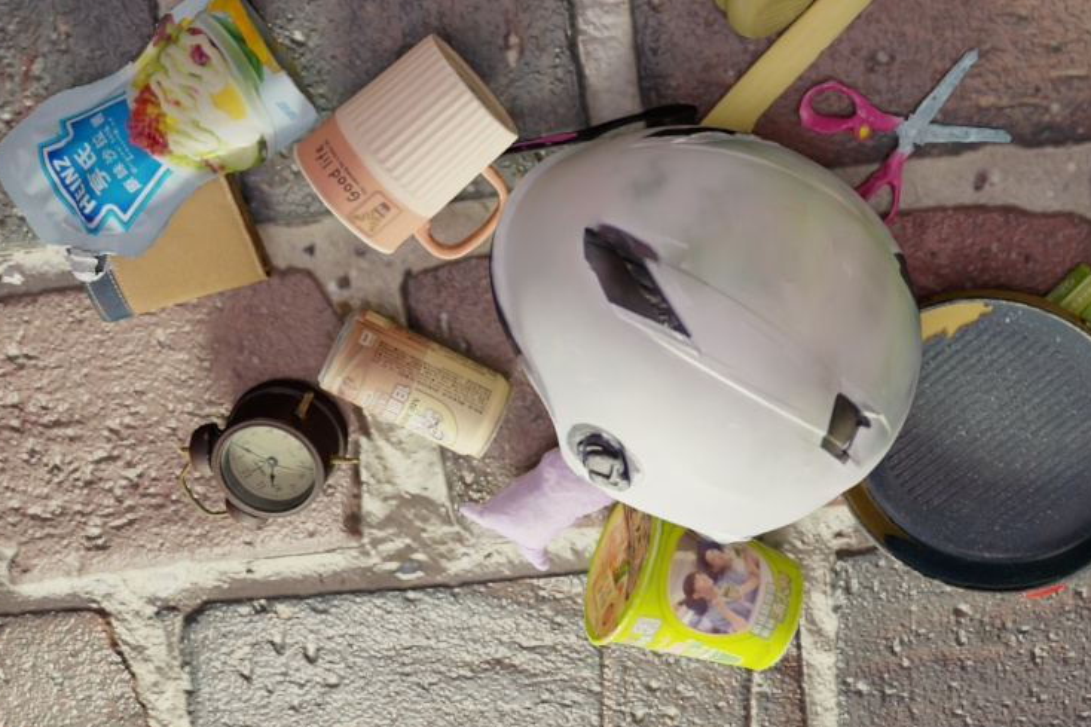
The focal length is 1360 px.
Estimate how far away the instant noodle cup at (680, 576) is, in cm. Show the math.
Edges: (588, 568), (798, 626)
Actual span parallel to the image plane ≈ 14.7 cm
Span in pixels = sqrt((798 - 588)^2 + (626 - 568)^2) = 218 px
Distance = focal length * actual span / span in pixels = 1360 * 14.7 / 218 = 91.7 cm
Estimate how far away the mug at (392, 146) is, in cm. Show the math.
Edges: (343, 225), (498, 100)
Actual span parallel to the image plane ≈ 11.8 cm
Span in pixels = sqrt((498 - 343)^2 + (225 - 100)^2) = 199 px
Distance = focal length * actual span / span in pixels = 1360 * 11.8 / 199 = 80.6 cm
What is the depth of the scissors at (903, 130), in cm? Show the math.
Edges: (798, 109), (1009, 140)
Actual span parallel to the image plane ≈ 13.1 cm
Span in pixels = sqrt((1009 - 798)^2 + (140 - 109)^2) = 213 px
Distance = focal length * actual span / span in pixels = 1360 * 13.1 / 213 = 83.6 cm
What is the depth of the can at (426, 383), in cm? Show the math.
Edges: (333, 344), (500, 425)
Actual span parallel to the image plane ≈ 12.0 cm
Span in pixels = sqrt((500 - 333)^2 + (425 - 344)^2) = 186 px
Distance = focal length * actual span / span in pixels = 1360 * 12.0 / 186 = 87.7 cm
